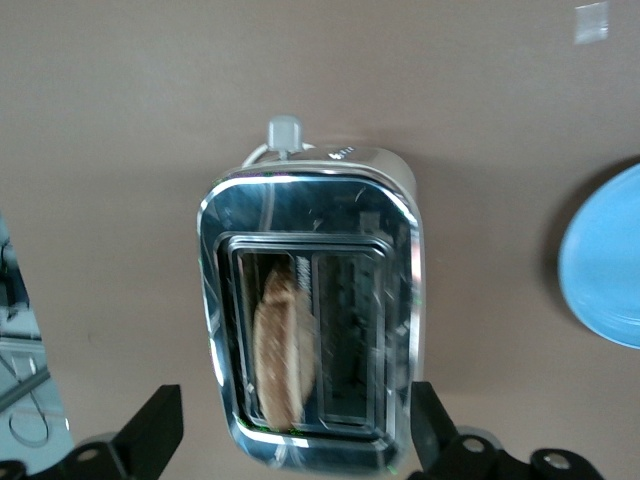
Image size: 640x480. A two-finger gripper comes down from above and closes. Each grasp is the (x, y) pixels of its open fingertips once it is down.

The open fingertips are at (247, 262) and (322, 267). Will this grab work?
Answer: No

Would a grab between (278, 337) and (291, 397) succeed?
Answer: No

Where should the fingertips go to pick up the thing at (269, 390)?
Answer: [[252, 357], [318, 361]]

